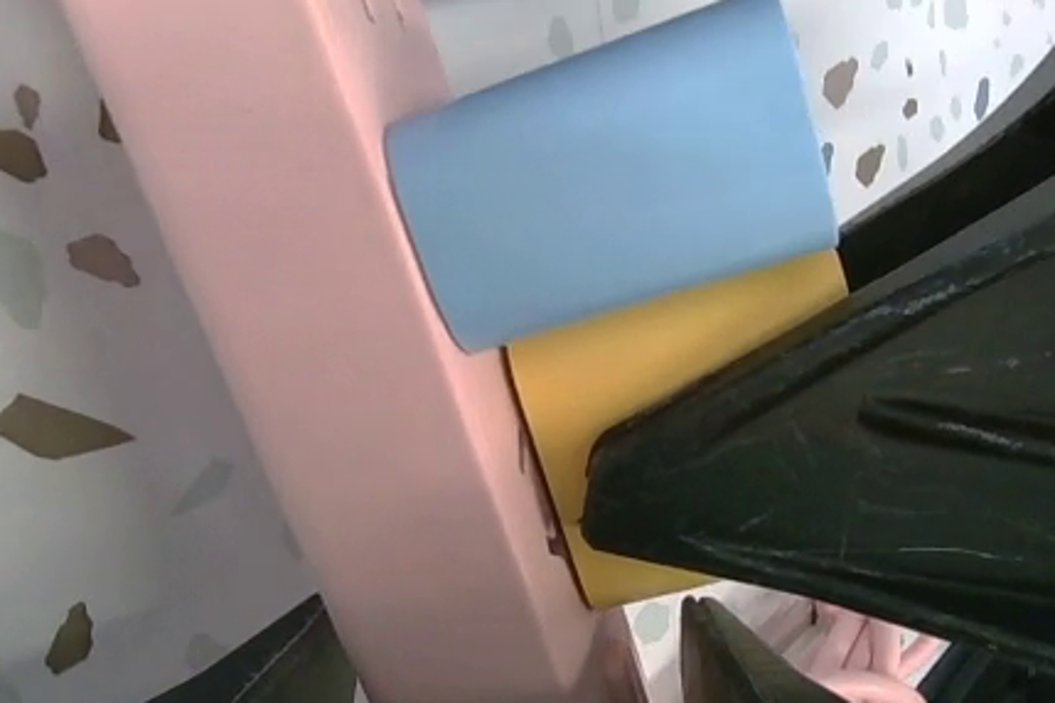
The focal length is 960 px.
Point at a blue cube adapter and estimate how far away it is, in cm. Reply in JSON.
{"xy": [648, 165], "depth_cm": 9.5}
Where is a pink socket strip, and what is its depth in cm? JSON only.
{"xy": [254, 47], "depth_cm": 9.2}
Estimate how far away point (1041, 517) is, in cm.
10.8
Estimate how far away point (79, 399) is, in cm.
13.4
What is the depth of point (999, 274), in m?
0.100
